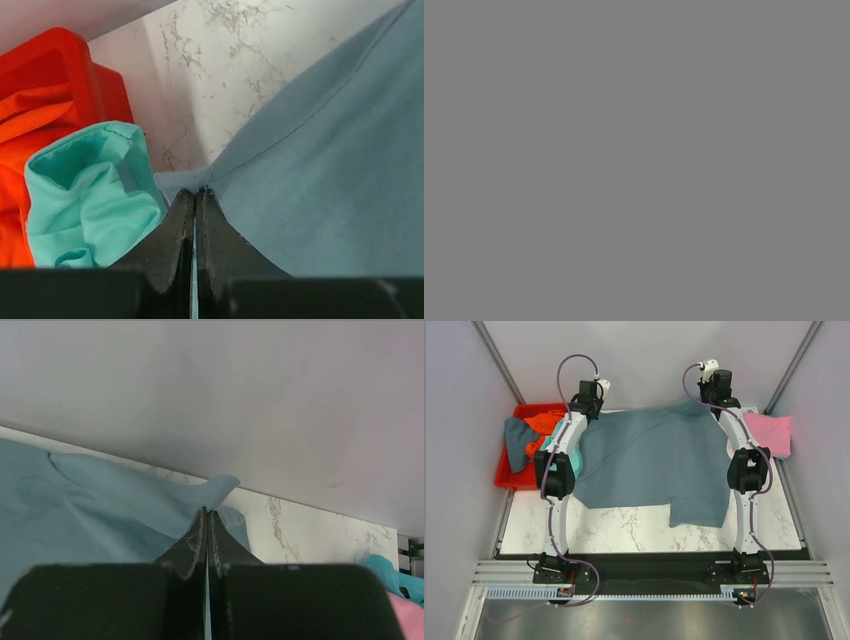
the blue cloth seen at 376,158 → the point at 330,92 length (m): 0.05
the blue cloth seen at 376,158 distance from lens (m): 0.24
camera-to-point at 239,214 distance (m): 0.26
farther target (the point at 371,4, the point at 72,110): point at 72,110
the point at 83,5/the point at 330,92 closer to camera: point at 330,92
depth of the point at 420,178 (m): 0.24
